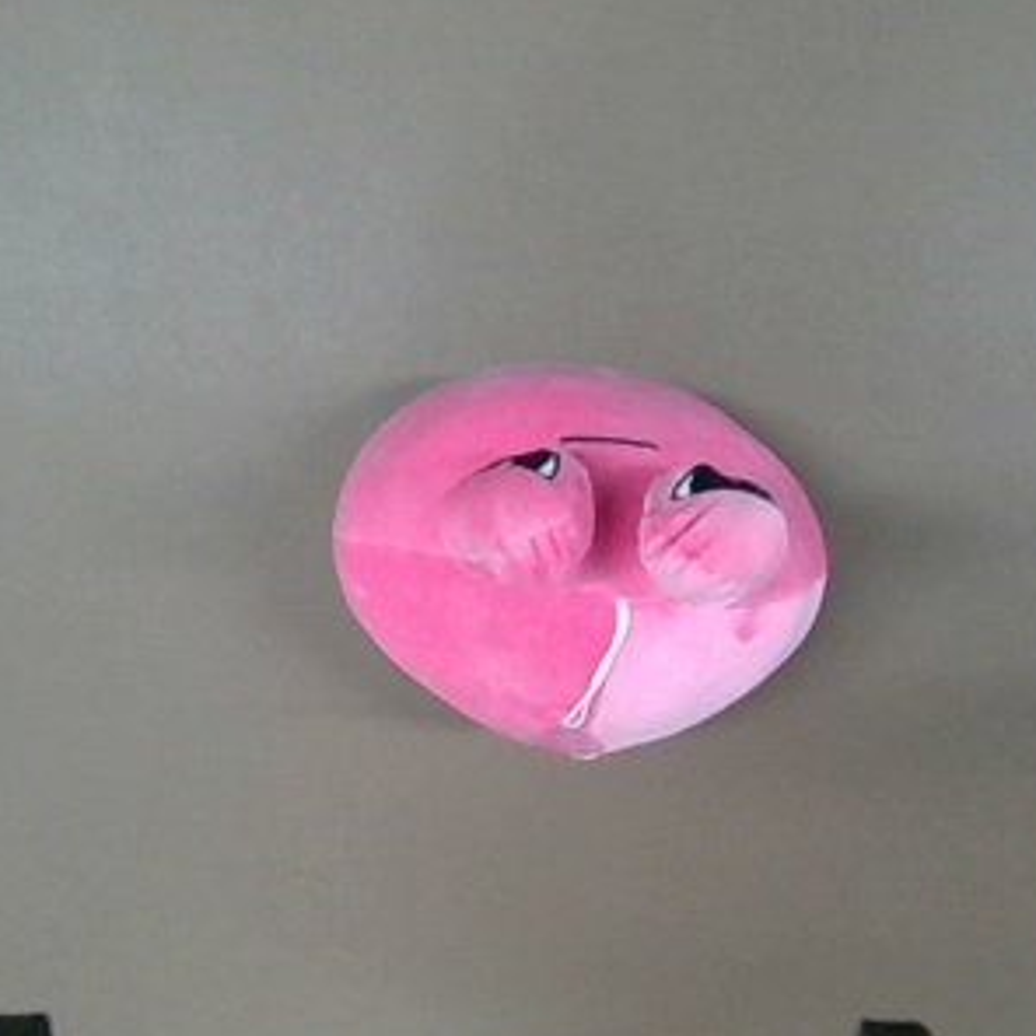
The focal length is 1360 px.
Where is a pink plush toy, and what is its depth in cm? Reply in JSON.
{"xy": [579, 554], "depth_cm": 43.8}
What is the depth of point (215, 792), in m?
0.63
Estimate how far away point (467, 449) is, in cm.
48.0
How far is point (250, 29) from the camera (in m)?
0.57
